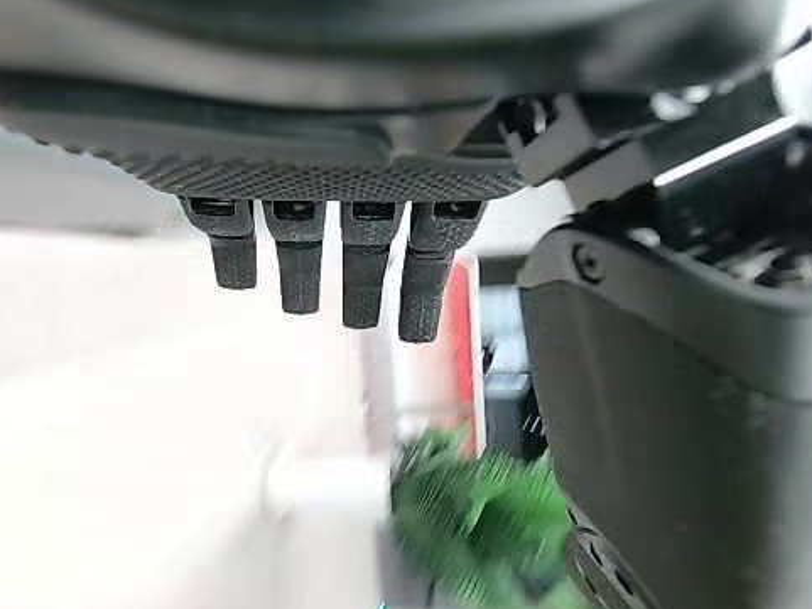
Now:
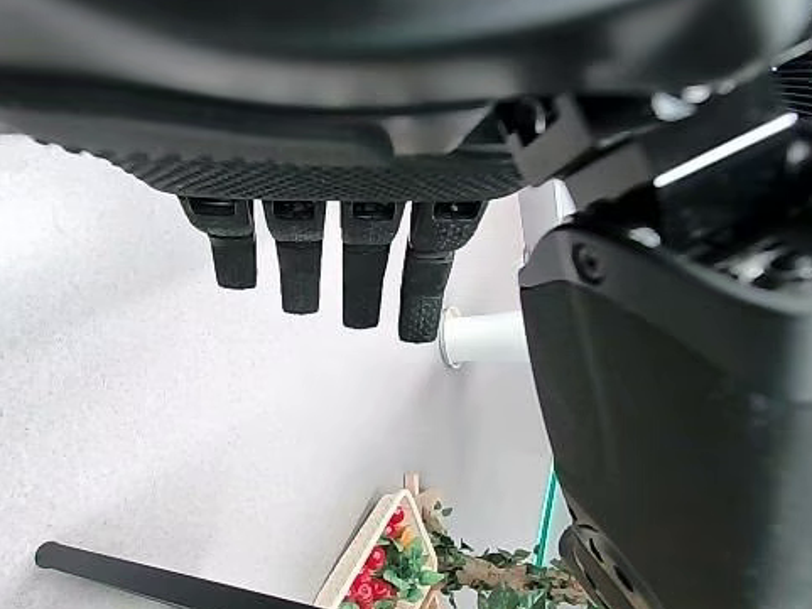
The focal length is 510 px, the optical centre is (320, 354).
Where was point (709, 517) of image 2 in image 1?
on the gripper
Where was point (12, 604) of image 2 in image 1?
out of view
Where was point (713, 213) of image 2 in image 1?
on the gripper
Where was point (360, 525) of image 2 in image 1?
out of view
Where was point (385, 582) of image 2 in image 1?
out of view
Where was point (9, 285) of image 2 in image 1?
out of view
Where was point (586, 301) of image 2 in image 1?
on the gripper
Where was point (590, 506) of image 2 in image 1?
on the gripper
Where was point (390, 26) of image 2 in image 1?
on the gripper
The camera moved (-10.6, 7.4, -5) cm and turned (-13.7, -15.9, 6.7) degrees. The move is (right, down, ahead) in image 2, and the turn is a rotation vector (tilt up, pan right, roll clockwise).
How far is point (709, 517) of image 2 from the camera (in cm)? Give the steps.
In image 1: it moves with the camera, so can't triangulate
Depth by eye ≈ 6.0 cm
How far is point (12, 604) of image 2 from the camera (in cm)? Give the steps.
In image 1: out of view, so can't triangulate
Depth by eye ≈ 63.0 cm
